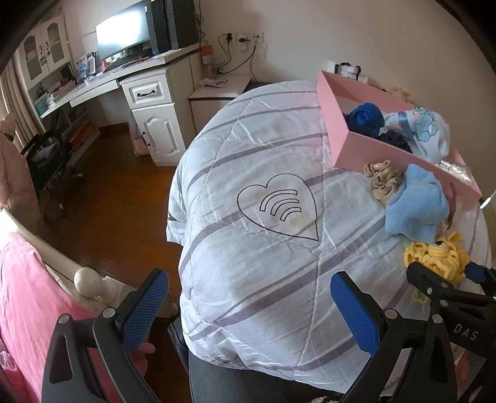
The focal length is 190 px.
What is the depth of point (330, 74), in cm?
27.4
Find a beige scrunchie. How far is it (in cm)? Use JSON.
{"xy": [383, 179], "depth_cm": 14.9}
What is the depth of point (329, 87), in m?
0.218
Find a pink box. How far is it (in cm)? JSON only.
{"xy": [334, 124], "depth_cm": 19.2}
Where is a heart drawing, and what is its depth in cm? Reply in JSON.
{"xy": [279, 207], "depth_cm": 16.2}
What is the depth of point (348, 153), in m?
0.171
